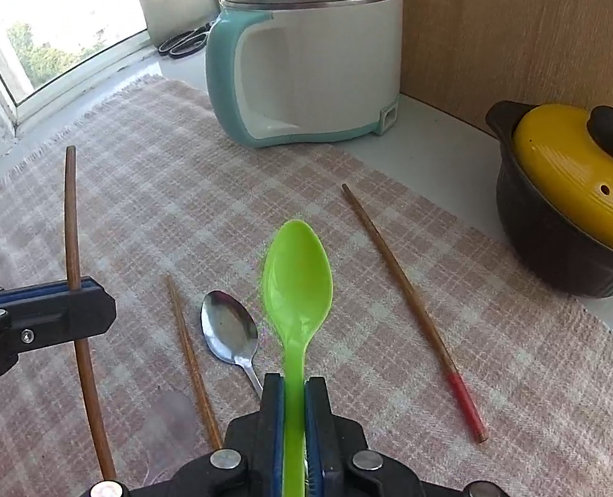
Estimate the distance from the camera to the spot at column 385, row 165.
roughly 34.4 cm

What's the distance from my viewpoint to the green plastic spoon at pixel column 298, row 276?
roughly 12.9 cm

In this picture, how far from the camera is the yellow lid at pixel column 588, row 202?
roughly 19.3 cm

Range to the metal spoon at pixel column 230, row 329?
roughly 24.5 cm

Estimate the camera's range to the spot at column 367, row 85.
roughly 31.9 cm

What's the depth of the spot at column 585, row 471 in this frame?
roughly 16.7 cm

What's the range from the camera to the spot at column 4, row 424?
roughly 20.8 cm

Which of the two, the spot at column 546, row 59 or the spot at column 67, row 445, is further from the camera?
the spot at column 546, row 59

